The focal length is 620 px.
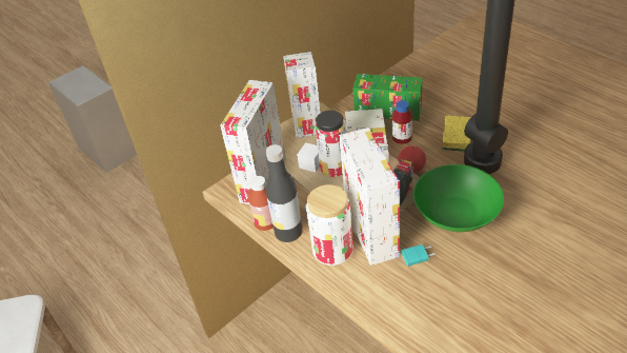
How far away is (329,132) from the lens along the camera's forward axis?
1.341 metres

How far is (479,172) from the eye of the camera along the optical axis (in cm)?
133.6

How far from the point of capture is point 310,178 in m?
1.440

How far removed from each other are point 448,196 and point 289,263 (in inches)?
14.77

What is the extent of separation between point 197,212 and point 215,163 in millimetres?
160

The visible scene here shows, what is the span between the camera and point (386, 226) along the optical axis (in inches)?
46.38

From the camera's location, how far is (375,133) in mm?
1480

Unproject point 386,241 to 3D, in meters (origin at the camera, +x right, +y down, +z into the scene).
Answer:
(0.142, 0.126, 1.210)

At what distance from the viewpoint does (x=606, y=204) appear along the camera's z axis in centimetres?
129.8

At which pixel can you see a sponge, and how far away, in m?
[454, 134], 1.464 m

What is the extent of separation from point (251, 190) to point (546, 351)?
2.075 feet

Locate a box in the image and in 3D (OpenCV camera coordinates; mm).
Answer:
[370,195], at (102, 34, 1109)

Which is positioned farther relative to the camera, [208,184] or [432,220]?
[208,184]

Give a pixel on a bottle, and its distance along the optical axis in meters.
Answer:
(259, 204), 1.285 meters

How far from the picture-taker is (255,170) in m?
1.314

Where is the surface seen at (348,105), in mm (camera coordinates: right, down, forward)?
(92, -184, 1621)

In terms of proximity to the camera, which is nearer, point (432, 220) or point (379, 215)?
point (379, 215)

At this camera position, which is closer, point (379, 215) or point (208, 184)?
point (379, 215)

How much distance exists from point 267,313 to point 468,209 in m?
1.152

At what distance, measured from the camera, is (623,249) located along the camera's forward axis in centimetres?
121.3
